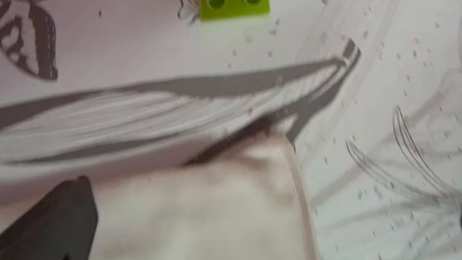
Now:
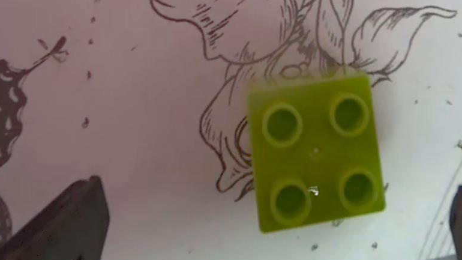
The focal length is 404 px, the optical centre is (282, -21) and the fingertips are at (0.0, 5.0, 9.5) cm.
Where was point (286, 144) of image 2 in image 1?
out of view
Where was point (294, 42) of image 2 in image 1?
out of view
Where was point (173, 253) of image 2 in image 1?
[150, 51]
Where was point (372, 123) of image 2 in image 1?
out of view
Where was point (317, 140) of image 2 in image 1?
out of view
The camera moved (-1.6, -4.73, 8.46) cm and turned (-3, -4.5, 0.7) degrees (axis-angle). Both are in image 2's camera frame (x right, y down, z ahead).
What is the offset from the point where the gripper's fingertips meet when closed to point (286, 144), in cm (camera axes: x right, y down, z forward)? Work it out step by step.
In image 1: out of view, so can't triangulate
Depth by eye ~ 9.4 cm
Right of the camera ~ 0.1 cm
Down from the camera ~ 3.6 cm
Offset = (right, down, depth) - fingertips = (0.1, 3.6, 9.4) - (0.0, 5.0, 9.5) = (0.1, -1.4, -0.1) cm
Between the fingers? maybe
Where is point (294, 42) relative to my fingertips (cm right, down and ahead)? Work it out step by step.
In image 1: out of view, so can't triangulate
Depth by eye ~ 11.8 cm
Right of the camera = (x - centre x) * depth / focal length = (294 - 282) * 11.8 / 404 = 0.4 cm
Down from the camera = (y - centre y) * depth / focal length = (42 - (-21)) * 11.8 / 404 = 1.8 cm
Offset = (right, down, depth) - fingertips = (0.4, 1.8, 11.8) - (0.0, 5.0, 9.5) = (0.4, -3.2, 2.3) cm
Between the fingers? no
